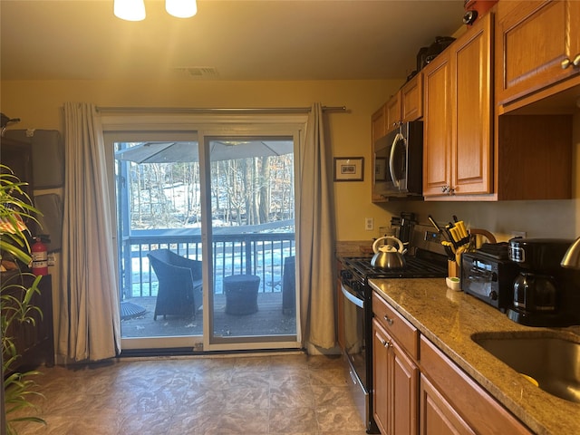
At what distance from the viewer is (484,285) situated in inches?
57.4

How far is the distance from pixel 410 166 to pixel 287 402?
1768mm

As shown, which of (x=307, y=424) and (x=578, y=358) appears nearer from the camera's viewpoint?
(x=578, y=358)

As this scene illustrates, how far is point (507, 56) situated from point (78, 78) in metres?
3.15

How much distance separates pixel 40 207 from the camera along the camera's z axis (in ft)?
9.31

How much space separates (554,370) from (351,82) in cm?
260

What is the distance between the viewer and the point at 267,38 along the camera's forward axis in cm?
226

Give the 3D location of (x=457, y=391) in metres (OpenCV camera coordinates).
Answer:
(0.51, 0.53, 1.04)

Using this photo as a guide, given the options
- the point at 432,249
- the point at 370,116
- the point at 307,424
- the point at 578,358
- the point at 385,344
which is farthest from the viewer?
the point at 370,116

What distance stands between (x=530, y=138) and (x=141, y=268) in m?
3.22

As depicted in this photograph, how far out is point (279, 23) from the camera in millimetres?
2076

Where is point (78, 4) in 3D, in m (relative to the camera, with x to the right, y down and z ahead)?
(-1.17, -1.18, 1.88)

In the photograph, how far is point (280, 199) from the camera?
3176 mm

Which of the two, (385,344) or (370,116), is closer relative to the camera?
(385,344)

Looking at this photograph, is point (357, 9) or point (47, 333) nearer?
point (357, 9)

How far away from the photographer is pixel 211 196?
311cm

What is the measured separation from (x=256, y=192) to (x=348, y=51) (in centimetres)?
141

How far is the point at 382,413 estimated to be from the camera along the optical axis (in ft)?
5.89

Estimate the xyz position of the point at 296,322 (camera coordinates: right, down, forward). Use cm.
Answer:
(6, 97, 315)

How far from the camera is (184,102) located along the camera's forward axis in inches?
118

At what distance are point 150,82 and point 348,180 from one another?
76.9 inches

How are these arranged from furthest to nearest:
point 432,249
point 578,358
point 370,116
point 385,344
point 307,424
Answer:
point 370,116 → point 432,249 → point 307,424 → point 385,344 → point 578,358

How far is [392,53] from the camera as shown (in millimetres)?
2541
